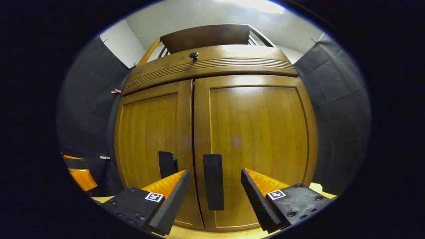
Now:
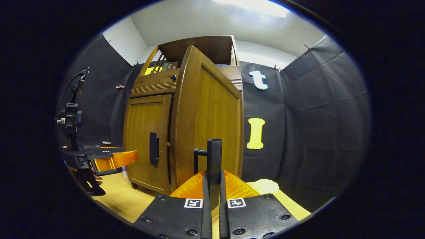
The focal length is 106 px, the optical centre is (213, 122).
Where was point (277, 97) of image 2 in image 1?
hidden
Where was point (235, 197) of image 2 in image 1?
on the gripper
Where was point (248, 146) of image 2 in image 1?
hidden
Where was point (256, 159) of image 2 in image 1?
hidden
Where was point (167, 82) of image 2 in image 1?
[184, 64]
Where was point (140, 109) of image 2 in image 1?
[137, 109]
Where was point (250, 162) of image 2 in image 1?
hidden
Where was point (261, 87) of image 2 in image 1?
hidden
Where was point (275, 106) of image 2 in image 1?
hidden
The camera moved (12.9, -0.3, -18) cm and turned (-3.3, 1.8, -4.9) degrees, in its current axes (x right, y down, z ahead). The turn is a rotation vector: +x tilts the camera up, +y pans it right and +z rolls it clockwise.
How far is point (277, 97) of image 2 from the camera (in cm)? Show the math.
In image 1: hidden, so can't triangulate
Depth: about 97.2 cm
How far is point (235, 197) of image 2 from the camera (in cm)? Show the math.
In image 1: it moves with the camera, so can't triangulate
Depth: about 7.0 cm
